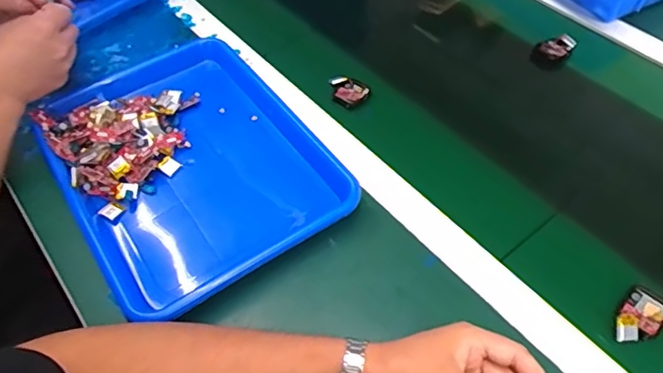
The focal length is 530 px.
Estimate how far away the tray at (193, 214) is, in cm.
59.6
